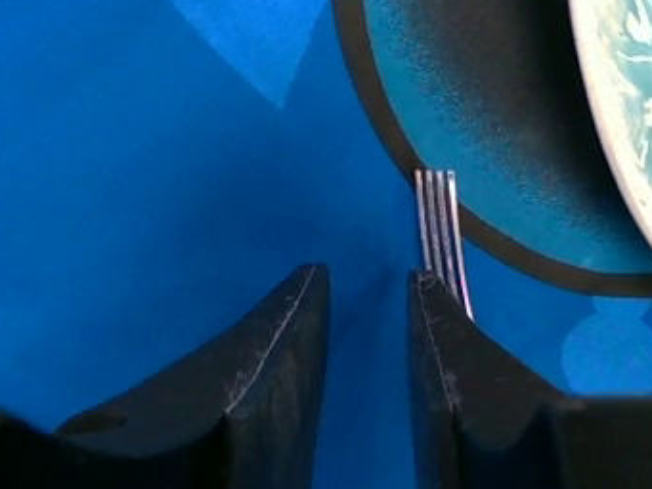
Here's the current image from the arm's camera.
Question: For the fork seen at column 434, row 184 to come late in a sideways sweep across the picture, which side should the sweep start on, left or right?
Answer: Left

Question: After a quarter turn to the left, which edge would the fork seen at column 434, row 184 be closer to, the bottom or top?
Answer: Top

